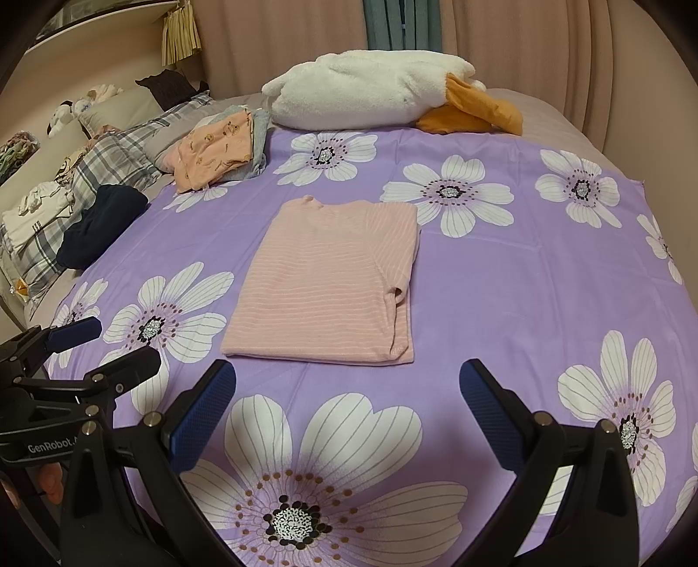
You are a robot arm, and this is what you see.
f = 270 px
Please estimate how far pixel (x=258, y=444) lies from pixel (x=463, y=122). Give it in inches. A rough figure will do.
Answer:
Pixel (x=258, y=444) and pixel (x=463, y=122) are 27 inches apart.
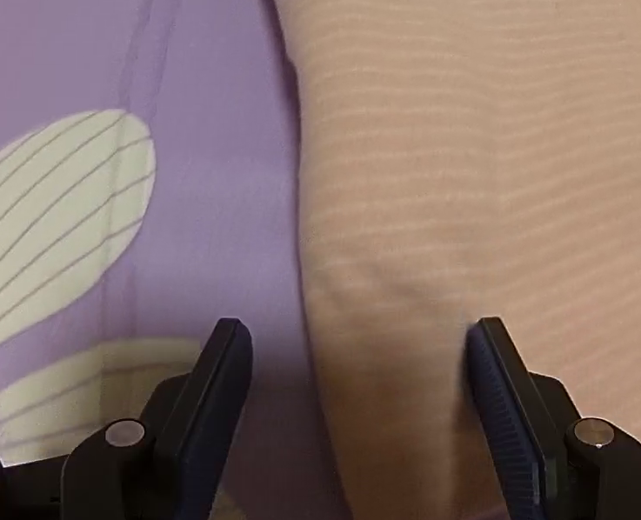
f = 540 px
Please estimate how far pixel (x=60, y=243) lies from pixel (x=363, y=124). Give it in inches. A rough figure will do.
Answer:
Pixel (x=60, y=243) and pixel (x=363, y=124) are 3 inches apart.
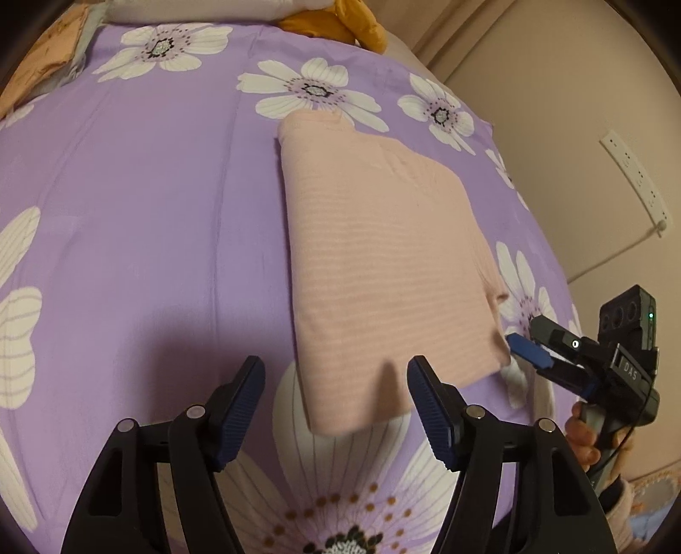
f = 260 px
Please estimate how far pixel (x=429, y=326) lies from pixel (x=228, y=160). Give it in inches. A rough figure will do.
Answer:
Pixel (x=429, y=326) and pixel (x=228, y=160) are 8 inches apart.
